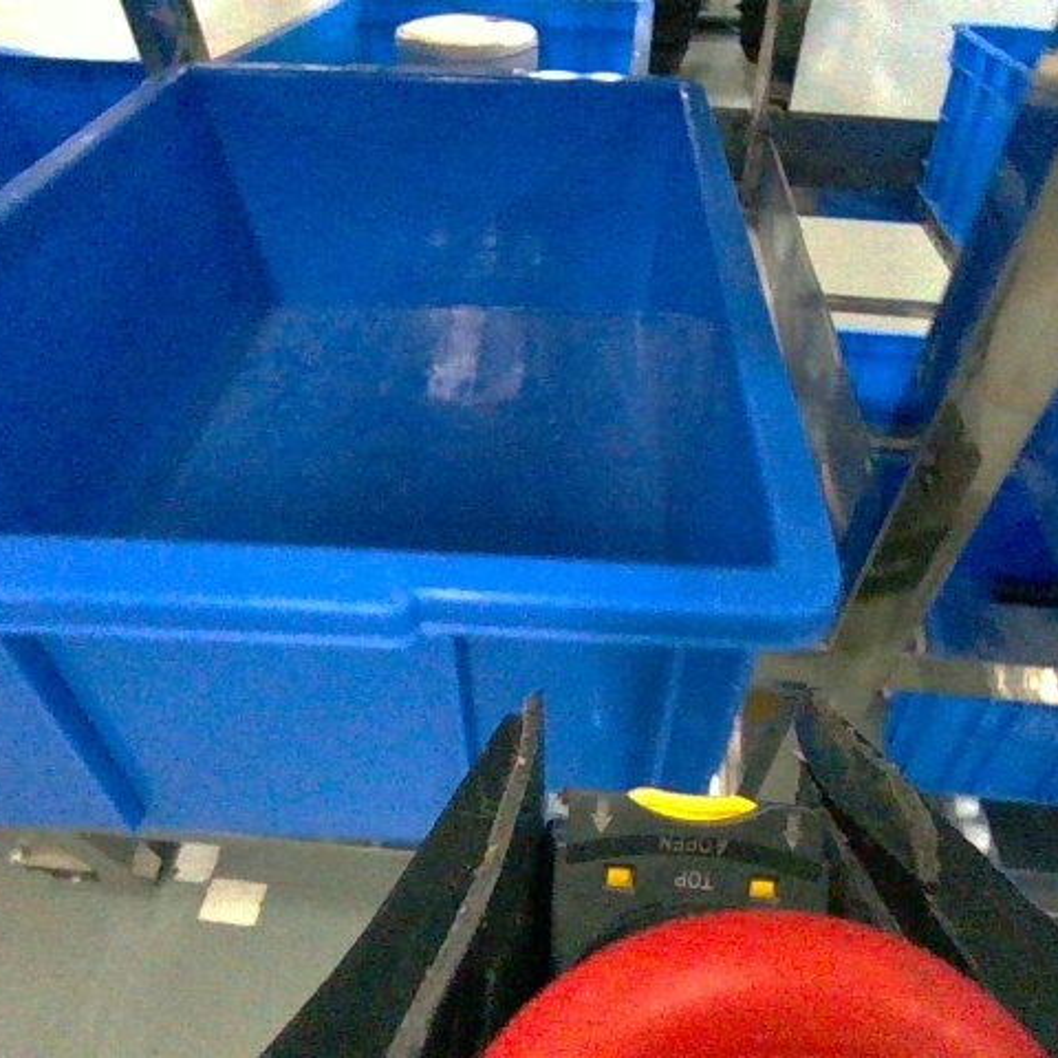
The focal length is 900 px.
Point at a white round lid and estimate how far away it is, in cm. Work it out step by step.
Location: (468, 36)
Edges: (397, 44), (538, 44)
Size in pixels = 538 − 397 = 141 px
Actual size ≈ 14.1 cm
Distance from the camera = focal length × actual size / size in pixels = 900 × 14.1 / 141 = 90.0 cm
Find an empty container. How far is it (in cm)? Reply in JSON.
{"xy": [371, 598], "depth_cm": 23.5}
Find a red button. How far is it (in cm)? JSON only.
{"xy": [776, 995], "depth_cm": 5.7}
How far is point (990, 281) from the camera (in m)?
0.295
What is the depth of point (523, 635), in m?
0.243
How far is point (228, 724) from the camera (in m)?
0.293
